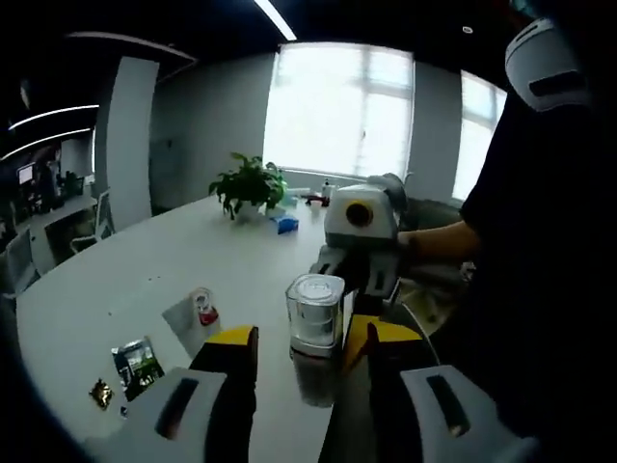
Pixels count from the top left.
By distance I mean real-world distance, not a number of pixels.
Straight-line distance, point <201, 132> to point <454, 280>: 3.63 m.
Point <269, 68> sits 2.03 m from the camera.
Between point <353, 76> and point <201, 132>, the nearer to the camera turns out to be point <353, 76>.
